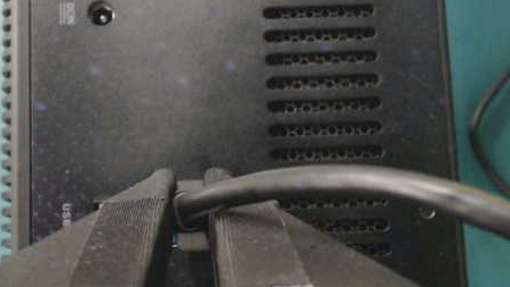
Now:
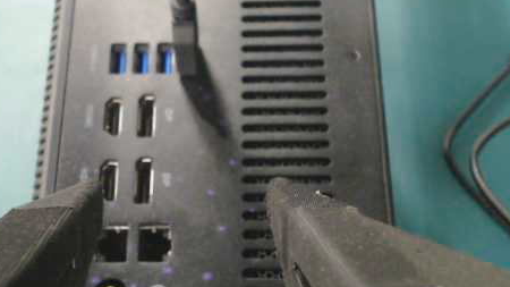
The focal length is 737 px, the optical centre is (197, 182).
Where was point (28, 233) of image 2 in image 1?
on the gripper
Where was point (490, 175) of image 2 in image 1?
out of view
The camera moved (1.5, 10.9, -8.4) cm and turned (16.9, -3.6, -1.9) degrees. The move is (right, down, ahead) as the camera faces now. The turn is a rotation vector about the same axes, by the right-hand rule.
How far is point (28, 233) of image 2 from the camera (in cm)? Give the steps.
Same point in image 1: it moves with the camera, so can't triangulate
Depth by eye ≈ 11.2 cm
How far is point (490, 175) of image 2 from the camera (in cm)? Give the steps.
Same point in image 1: out of view, so can't triangulate
Depth by eye ≈ 44.1 cm
